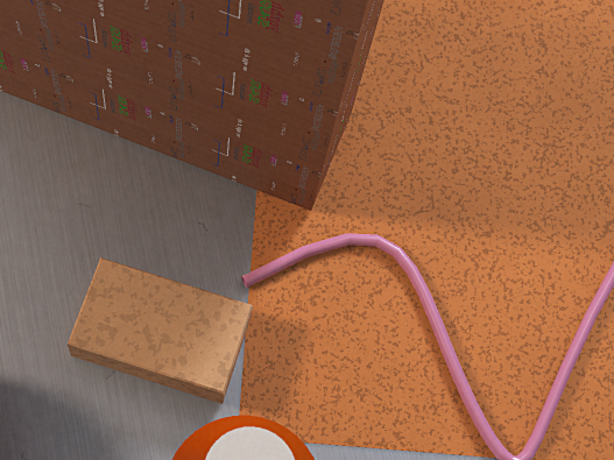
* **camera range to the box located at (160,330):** 52.8 cm
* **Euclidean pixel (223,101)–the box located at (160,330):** 10.4 cm
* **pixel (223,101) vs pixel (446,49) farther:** pixel (446,49)
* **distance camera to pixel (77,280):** 55.5 cm
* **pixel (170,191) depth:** 57.5 cm
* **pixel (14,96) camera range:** 58.3 cm
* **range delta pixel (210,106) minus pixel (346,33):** 9.1 cm
